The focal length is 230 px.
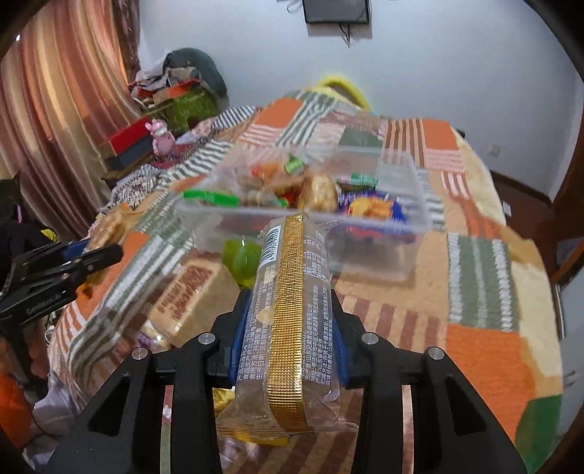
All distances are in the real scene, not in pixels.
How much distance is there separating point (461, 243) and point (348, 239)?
16.1 cm

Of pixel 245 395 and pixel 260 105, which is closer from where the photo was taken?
pixel 245 395

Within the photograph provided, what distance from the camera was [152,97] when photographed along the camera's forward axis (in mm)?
1217

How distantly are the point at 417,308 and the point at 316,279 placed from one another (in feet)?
0.449

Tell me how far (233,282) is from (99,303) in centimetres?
24.5

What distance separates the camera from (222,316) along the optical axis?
9.2cm

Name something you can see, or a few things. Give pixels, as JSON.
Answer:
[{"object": "clear snack bin", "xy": [408, 218]}]

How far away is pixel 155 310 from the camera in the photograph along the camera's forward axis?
0.149 m

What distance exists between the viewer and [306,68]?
1183mm

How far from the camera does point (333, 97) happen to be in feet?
2.305

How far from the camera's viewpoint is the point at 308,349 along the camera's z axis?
72 mm

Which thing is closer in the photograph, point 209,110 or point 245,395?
point 245,395

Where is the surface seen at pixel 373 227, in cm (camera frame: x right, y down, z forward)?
(6.8, -1.2, 16.5)

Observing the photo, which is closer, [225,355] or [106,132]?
[225,355]

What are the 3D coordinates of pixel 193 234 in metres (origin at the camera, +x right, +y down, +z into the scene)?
(-0.109, -0.009, 0.254)

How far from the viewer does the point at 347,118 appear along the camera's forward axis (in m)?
0.614

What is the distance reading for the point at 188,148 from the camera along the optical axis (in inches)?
36.01

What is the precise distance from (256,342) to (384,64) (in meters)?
1.589
